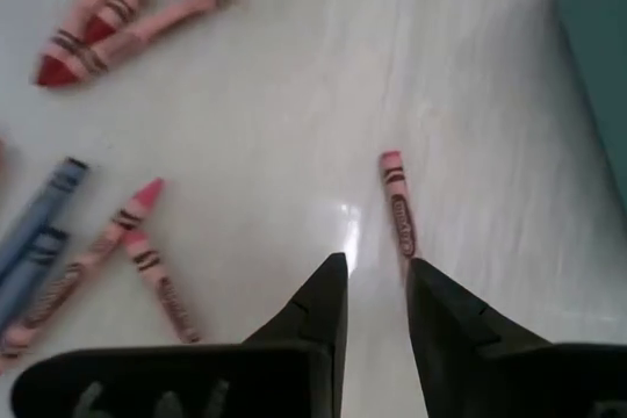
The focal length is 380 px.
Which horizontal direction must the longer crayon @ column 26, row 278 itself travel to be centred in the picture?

right

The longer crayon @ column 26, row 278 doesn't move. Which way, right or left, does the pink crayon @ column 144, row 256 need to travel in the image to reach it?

left

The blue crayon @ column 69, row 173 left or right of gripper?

left

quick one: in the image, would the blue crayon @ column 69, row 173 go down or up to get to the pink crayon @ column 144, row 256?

down

